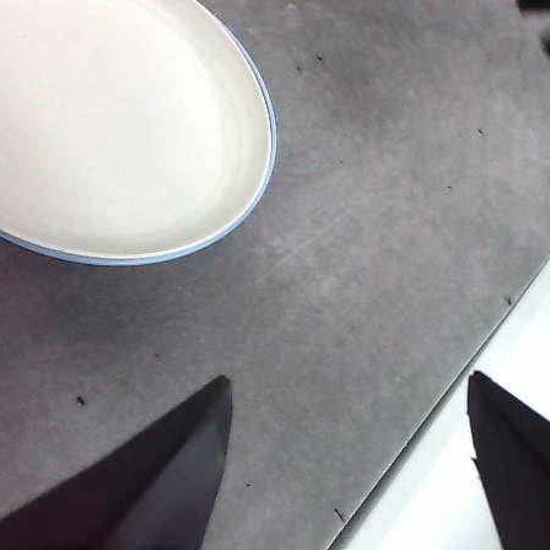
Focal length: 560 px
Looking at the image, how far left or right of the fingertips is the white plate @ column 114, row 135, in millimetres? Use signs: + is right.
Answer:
-138
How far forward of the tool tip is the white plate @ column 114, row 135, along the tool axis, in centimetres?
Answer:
22.2
